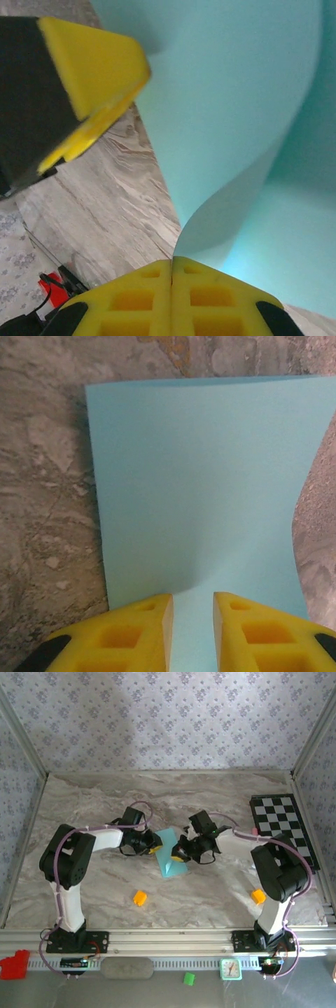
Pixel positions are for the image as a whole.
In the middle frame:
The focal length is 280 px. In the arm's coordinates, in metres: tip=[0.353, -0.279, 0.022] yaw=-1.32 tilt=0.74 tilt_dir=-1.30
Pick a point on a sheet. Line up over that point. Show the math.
Sheet: at (197, 490)
Spot straight below the gripper: (179, 598)
Offset right in the picture ≈ 0.008 m
Offset up in the picture ≈ 0.039 m
Picture right, in the arm's axes = (cos(yaw), sin(yaw)) = (cos(-1.32), sin(-1.32)) = (0.248, -0.969)
Picture up, in the arm's axes = (-sin(yaw), cos(yaw)) = (0.969, 0.248)
Move = offset right × picture right + offset up × picture up = 0.008 × (0.248, -0.969) + 0.039 × (0.969, 0.248) = (0.040, 0.002) m
Goal = tip + move = (0.353, -0.279) + (0.040, 0.002) = (0.393, -0.277) m
Distance to move = √(0.040² + 0.002²) = 0.040 m
Lined up already (within 0.02 m)? 0.040 ≥ 0.02, so no
